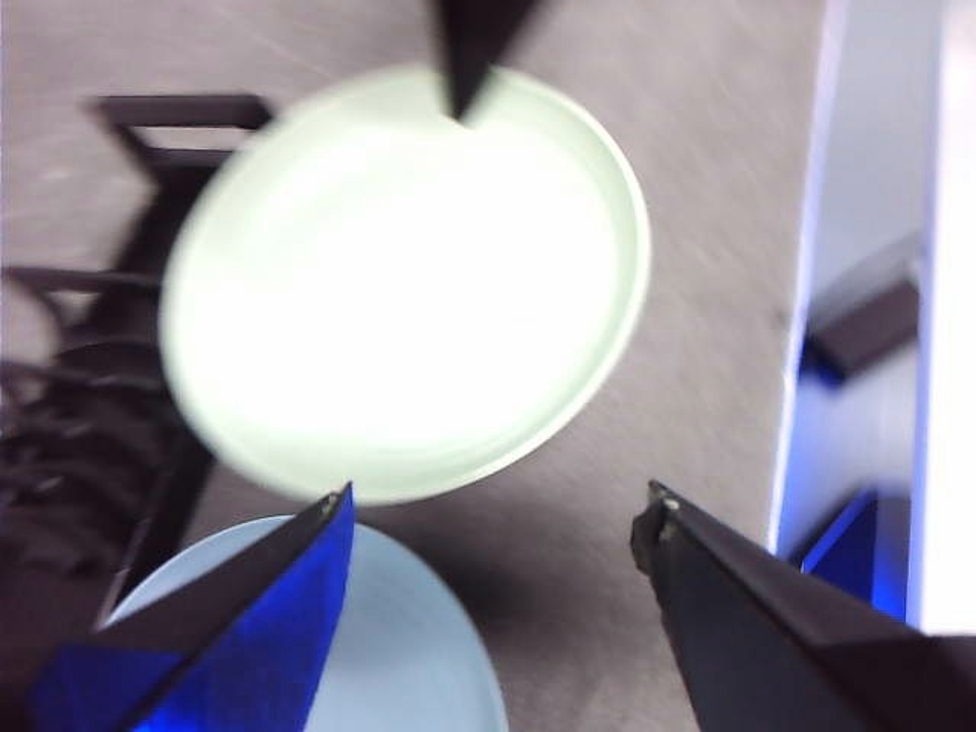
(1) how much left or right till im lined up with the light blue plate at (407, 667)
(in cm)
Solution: For the light blue plate at (407, 667): 3.8 centimetres left.
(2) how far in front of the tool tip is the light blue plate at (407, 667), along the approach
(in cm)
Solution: That'd be 11.3 centimetres.
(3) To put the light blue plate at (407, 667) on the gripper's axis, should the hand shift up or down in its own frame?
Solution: In the tool frame, the vertical direction toward the light blue plate at (407, 667) is down.
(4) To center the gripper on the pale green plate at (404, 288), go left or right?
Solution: Left, that's it.
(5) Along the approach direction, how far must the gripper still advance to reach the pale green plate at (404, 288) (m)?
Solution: The pale green plate at (404, 288): 0.182 metres.
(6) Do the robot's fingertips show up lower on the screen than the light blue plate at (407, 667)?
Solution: No.
